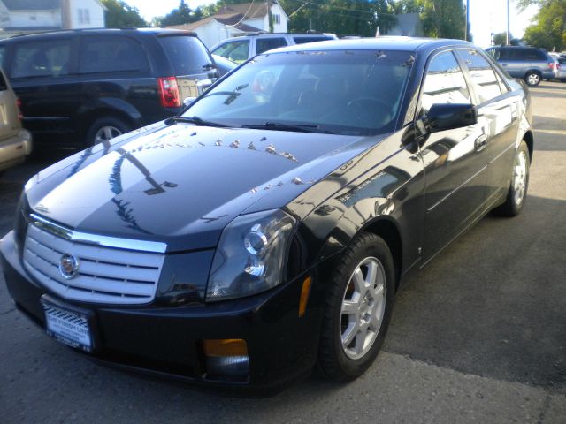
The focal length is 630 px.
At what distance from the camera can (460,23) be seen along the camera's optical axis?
2677 inches

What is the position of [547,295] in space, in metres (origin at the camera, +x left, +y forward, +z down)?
(-1.72, 4.07, 0.54)

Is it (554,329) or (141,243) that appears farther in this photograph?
(554,329)

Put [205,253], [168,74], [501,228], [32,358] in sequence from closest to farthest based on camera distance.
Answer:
1. [205,253]
2. [32,358]
3. [501,228]
4. [168,74]

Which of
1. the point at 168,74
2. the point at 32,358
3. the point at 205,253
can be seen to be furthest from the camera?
the point at 168,74

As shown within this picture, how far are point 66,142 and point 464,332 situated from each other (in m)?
6.24

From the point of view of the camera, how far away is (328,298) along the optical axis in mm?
2725

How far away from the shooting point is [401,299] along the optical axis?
4039 mm

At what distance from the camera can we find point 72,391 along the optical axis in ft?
9.91

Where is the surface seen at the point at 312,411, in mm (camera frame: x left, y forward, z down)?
(-134, 2836, 901)

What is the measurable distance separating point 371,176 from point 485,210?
6.70 ft

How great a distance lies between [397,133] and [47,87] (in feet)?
19.8

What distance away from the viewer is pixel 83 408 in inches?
113

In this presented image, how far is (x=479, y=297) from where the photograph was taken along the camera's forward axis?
406 cm

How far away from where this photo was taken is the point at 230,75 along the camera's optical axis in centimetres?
474

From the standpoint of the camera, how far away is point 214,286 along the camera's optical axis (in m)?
2.49

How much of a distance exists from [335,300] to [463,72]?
2.57 m

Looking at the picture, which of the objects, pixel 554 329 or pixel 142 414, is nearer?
pixel 142 414

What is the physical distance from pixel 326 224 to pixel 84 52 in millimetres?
6522

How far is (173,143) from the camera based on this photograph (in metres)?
3.67

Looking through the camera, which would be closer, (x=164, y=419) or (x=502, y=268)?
(x=164, y=419)

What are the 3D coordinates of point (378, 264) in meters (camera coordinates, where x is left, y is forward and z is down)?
(-0.48, 3.15, 0.26)

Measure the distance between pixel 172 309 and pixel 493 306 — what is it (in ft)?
7.43
